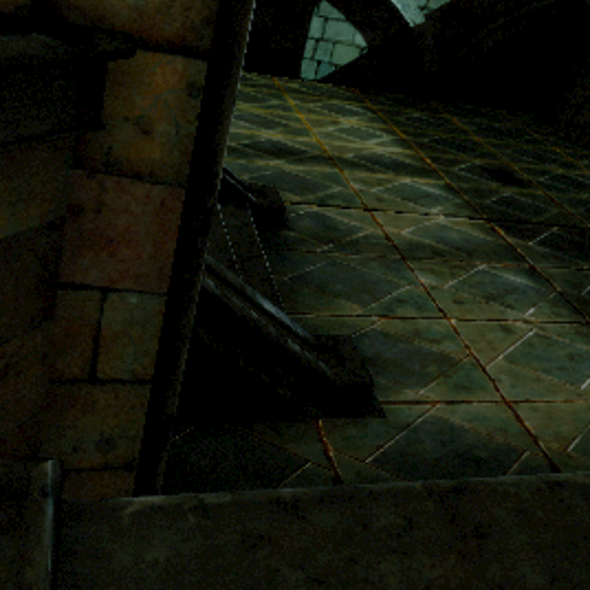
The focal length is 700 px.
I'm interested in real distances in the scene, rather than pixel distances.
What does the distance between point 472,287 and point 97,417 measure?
413 centimetres

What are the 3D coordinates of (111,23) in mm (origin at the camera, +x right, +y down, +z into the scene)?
(-545, -807, 1992)

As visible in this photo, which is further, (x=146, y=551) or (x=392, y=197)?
(x=392, y=197)

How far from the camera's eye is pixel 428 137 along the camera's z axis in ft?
32.0

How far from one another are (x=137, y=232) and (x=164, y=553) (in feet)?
3.24

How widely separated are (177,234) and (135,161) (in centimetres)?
31

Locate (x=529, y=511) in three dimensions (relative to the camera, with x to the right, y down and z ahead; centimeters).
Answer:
(86, 77, 273)

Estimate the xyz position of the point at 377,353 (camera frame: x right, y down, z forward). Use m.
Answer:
(0.58, 0.37, 5.06)

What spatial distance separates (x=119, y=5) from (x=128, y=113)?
1.10ft

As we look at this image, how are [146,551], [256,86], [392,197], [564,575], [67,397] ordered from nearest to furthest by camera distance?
[146,551] → [564,575] → [67,397] → [392,197] → [256,86]

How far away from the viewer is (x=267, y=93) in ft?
32.5

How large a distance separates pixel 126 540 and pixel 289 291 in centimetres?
334

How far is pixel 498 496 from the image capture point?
9.07 ft

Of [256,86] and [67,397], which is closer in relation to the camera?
[67,397]

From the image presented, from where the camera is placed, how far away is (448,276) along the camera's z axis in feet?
20.6

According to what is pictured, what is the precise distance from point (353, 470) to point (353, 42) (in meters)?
8.42

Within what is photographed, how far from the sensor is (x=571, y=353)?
221 inches

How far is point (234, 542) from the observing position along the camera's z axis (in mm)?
2355

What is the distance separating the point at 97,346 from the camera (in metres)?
2.63

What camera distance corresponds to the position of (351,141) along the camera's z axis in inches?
349

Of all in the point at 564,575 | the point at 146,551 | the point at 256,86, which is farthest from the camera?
the point at 256,86

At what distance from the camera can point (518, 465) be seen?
14.5 feet
